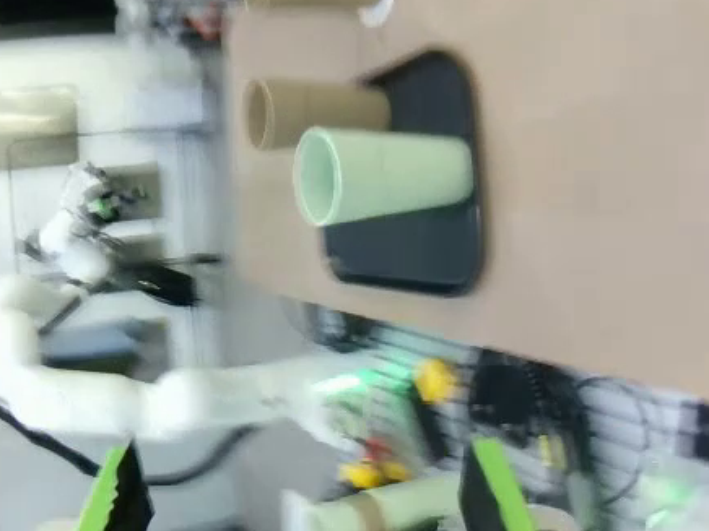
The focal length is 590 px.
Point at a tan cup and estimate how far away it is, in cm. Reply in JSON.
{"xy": [282, 107], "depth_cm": 60.8}
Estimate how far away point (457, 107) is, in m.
0.564
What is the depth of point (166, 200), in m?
4.165
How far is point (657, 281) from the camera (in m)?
0.387
